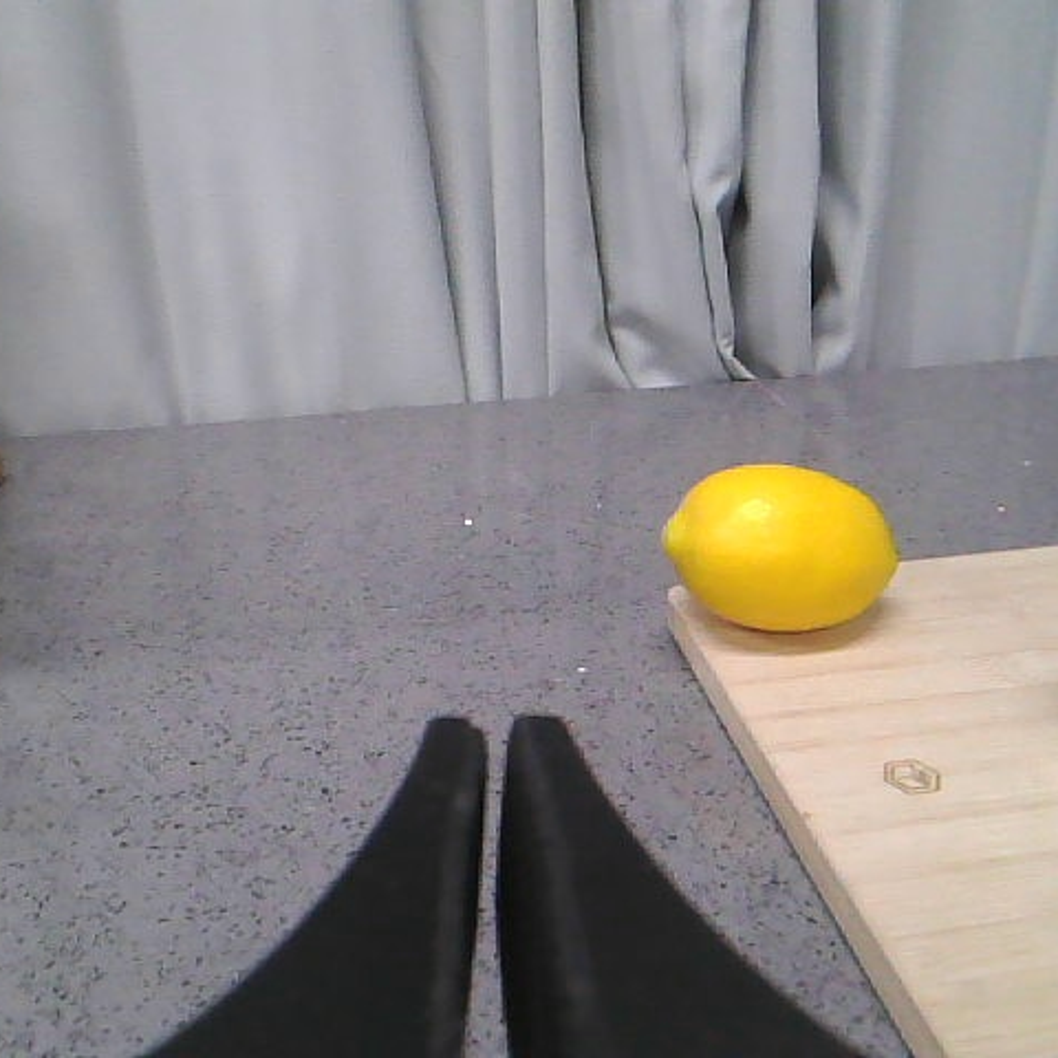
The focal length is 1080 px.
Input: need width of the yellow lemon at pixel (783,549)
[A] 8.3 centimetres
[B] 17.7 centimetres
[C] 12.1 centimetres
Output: [A] 8.3 centimetres
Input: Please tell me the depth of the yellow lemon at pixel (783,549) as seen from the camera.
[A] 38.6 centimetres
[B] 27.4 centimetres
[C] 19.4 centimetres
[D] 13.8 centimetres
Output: [A] 38.6 centimetres
